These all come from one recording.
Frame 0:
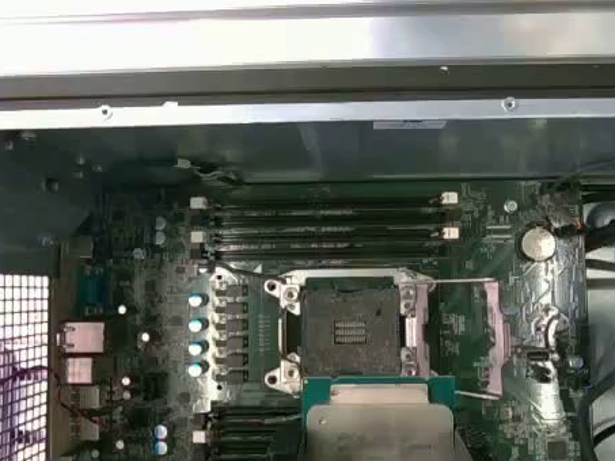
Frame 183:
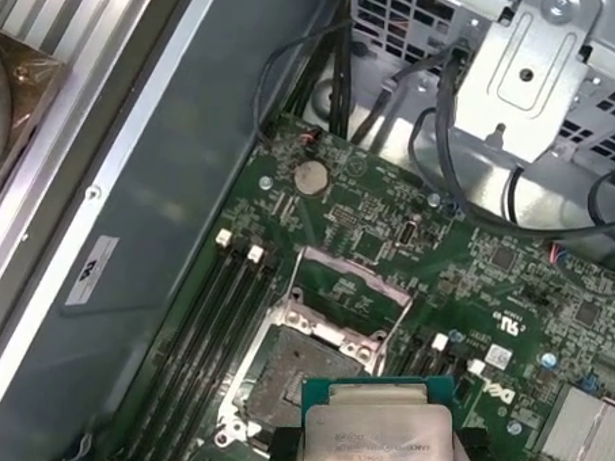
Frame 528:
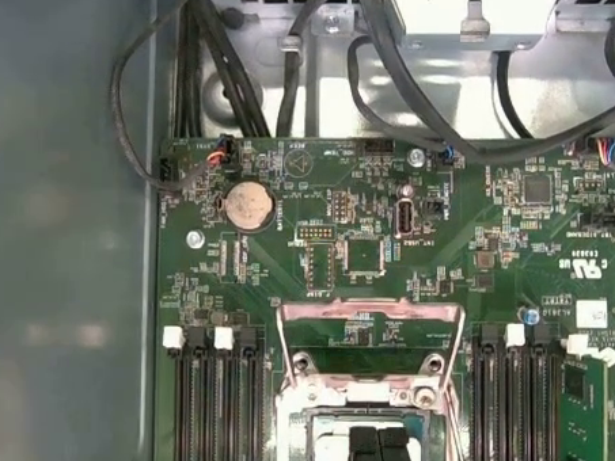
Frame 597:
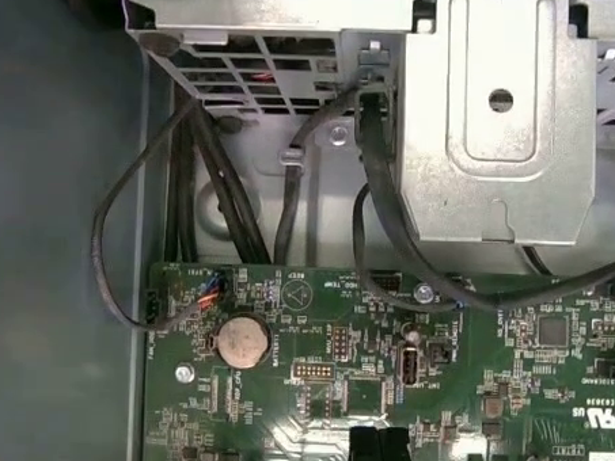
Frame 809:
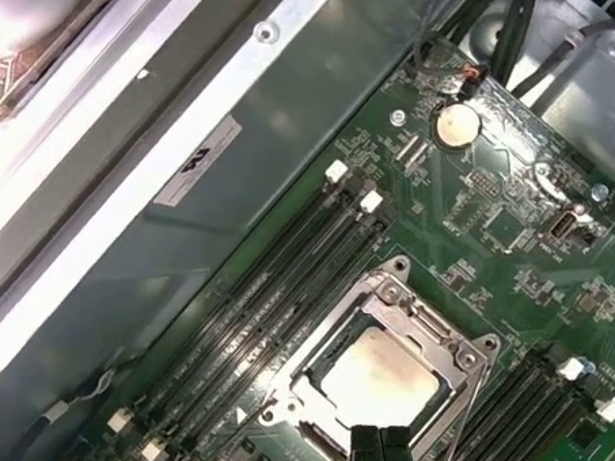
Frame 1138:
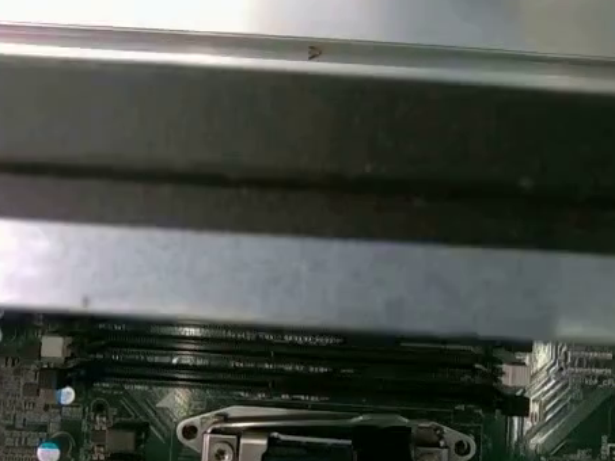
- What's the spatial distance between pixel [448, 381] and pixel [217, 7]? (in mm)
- approx. 171 mm
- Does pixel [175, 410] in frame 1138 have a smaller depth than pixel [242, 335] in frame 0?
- yep
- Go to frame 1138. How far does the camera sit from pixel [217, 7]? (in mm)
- approx. 223 mm
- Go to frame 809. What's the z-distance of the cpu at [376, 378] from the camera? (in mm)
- approx. 240 mm
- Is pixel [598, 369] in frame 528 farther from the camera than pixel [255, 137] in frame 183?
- nope
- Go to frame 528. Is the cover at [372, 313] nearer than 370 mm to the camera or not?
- yep
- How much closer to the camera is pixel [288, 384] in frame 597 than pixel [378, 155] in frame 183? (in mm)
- 108 mm
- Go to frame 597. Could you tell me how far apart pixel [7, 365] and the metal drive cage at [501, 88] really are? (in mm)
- approx. 141 mm
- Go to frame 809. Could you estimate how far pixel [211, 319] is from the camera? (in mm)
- approx. 255 mm
